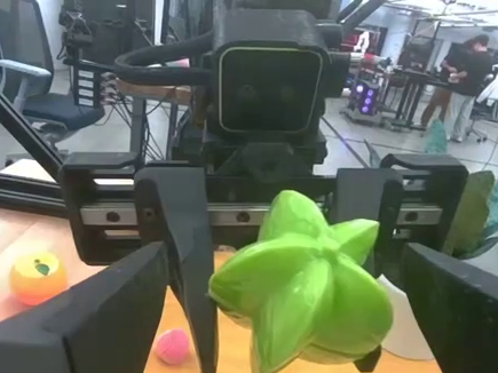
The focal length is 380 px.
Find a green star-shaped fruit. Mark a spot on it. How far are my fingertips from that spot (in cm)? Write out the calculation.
Where the fingertips would meet: at (277, 269), depth ≈ 10.9 cm
Green star-shaped fruit: at (293, 287), depth ≈ 9.5 cm
Ahead = object depth - fingertip depth = 9.5 - 10.9 = -1.4 cm
Right of the fingertips ≈ 0.3 cm
Down from the fingertips ≈ 0.2 cm
Total distance = √(ahead² + right² + down²) = √((-1.4)² + 0.3² + 0.2²) = 1.4 cm
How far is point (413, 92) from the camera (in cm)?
429.2
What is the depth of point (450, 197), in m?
0.177
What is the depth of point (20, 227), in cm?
49.5
